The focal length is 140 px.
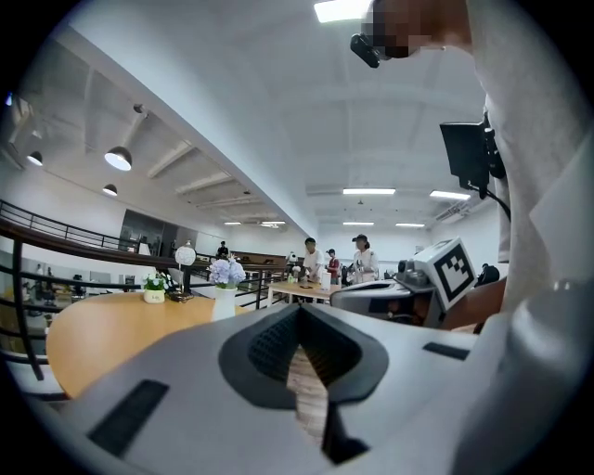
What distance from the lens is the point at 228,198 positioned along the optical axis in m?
5.14

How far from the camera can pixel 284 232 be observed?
6.25m

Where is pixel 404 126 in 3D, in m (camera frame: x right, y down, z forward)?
(2.019, -2.105, 1.833)

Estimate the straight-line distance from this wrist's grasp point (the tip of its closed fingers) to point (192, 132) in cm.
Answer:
162.1

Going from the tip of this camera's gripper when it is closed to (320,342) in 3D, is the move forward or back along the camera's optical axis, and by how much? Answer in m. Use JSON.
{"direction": "back", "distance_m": 0.032}

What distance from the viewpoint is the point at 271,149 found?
7.342 ft

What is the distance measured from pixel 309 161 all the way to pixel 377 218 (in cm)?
418.9

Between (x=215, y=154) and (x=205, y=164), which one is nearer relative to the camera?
(x=215, y=154)

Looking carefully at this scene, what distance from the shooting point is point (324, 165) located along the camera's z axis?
3293mm

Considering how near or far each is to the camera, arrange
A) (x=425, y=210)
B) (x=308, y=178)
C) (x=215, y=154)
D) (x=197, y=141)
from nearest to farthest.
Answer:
(x=197, y=141)
(x=215, y=154)
(x=308, y=178)
(x=425, y=210)

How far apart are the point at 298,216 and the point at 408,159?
3125 mm

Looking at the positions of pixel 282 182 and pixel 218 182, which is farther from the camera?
pixel 218 182

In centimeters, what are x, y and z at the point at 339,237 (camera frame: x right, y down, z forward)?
(185.7, -2.9, 604.9)

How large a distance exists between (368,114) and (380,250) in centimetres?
514.1

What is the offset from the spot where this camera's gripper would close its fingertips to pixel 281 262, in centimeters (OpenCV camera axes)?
(-68.3, 100.7, 586.6)

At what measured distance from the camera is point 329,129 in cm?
230.6

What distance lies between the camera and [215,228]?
20.402 ft

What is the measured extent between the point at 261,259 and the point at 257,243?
753mm

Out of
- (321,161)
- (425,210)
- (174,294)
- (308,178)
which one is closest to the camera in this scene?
(174,294)

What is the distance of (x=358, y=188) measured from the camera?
2.82m

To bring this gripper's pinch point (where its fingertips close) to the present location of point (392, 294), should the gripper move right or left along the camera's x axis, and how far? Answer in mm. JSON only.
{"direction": "right", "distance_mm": 113}

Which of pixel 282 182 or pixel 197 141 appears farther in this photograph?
pixel 282 182

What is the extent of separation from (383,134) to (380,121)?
320 mm

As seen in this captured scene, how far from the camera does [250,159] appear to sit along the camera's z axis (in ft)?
5.62

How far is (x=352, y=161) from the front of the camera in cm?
302.8

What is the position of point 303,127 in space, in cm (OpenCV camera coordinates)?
(13.1, -217.2, 233.5)

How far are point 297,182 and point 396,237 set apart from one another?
5014 mm
